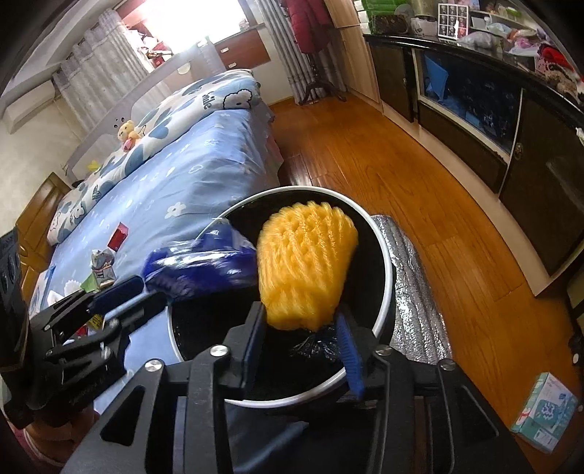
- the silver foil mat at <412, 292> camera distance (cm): 44.4
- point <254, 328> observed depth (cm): 9.3
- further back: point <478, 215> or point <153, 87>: point <153, 87>
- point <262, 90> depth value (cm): 177.6
